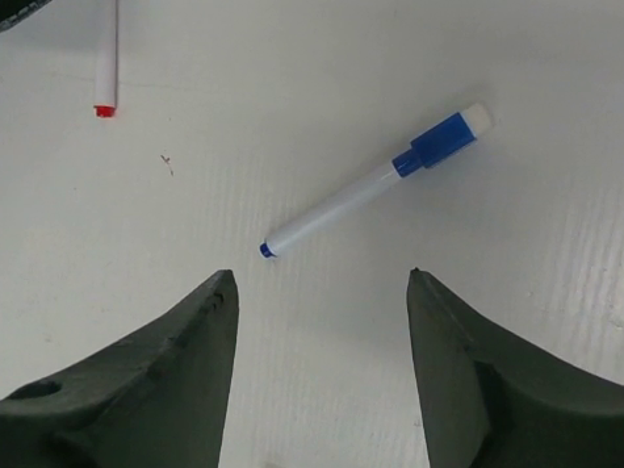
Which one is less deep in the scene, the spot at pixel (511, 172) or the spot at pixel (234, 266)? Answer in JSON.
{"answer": "spot at pixel (511, 172)"}
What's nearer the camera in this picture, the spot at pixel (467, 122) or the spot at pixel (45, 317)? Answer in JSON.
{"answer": "spot at pixel (467, 122)"}
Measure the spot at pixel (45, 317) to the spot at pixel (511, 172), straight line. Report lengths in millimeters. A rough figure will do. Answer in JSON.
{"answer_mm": 250}
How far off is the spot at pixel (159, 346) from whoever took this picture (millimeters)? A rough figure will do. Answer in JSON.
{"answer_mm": 94}
